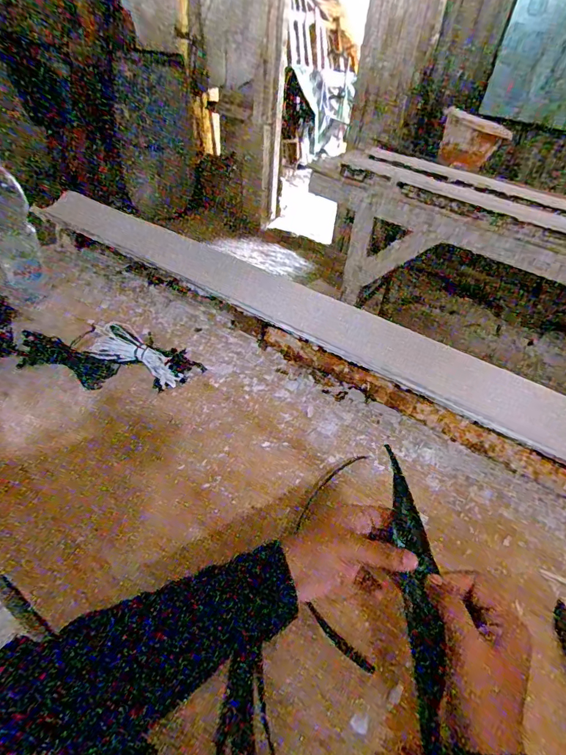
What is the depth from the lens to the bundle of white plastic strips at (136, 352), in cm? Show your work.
Opposite edges: (88, 332), (181, 378)
True size across the line of sight ≈ 14.6 cm
Size in the image = √((181 − 88)² + (378 − 332)²) = 104 px
Focal length ≈ 410 px
Distance = focal length × true size ÷ size in the image = 410 × 14.6 ÷ 104 = 57.6 cm
